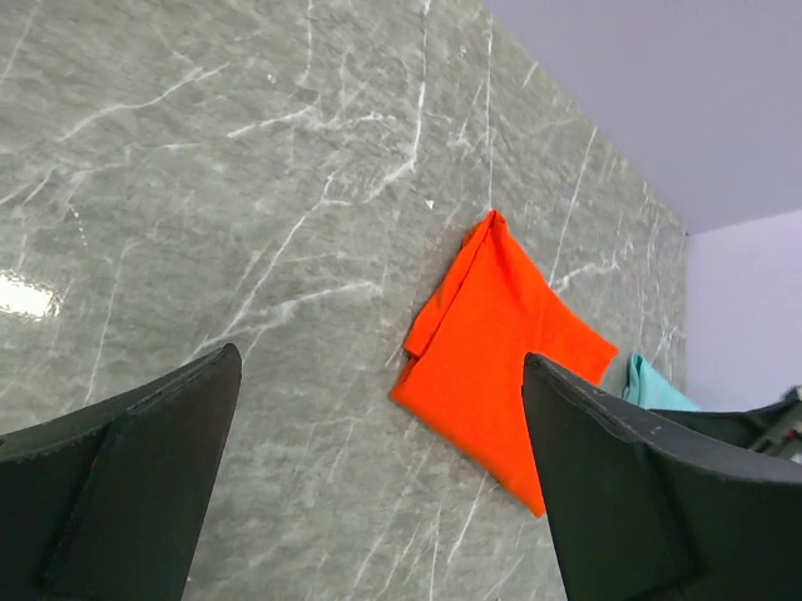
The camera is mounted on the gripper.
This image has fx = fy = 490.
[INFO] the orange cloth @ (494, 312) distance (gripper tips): 34.3 cm.
